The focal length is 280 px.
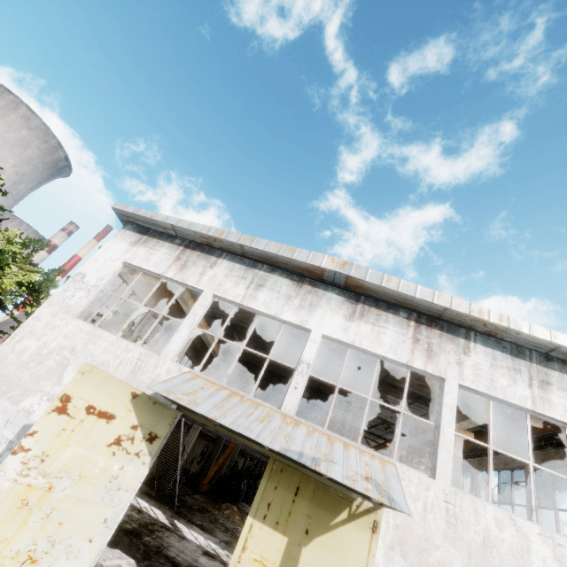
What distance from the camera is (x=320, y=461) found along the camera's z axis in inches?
238

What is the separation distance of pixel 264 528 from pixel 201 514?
14.0 m

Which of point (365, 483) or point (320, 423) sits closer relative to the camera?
point (365, 483)

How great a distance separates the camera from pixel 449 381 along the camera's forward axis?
8188 millimetres

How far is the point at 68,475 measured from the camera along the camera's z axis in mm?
5984

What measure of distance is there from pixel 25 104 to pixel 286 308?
8589 centimetres

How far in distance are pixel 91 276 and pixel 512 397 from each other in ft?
46.9

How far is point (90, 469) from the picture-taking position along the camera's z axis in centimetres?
628

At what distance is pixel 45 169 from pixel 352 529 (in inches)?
3616

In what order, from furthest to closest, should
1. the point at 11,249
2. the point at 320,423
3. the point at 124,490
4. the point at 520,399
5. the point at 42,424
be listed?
the point at 320,423, the point at 11,249, the point at 520,399, the point at 124,490, the point at 42,424

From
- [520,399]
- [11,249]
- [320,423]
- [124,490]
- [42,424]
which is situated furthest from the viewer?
[320,423]

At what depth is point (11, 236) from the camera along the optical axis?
1570cm

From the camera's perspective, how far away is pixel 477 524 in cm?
639

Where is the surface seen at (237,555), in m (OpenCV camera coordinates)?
(-1.00, 5.95, 6.19)

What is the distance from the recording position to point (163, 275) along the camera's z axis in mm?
10664

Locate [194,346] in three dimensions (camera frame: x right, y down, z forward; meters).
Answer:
(-6.63, 4.72, 21.12)

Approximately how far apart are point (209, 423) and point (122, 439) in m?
2.05

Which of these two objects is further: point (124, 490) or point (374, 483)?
point (124, 490)

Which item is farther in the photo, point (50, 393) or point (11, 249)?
point (11, 249)

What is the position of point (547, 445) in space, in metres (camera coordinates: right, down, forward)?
(9.64, 5.89, 10.34)

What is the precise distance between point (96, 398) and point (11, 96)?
87090mm

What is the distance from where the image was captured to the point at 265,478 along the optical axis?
22.9 feet

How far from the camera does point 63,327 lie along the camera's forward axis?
31.1ft
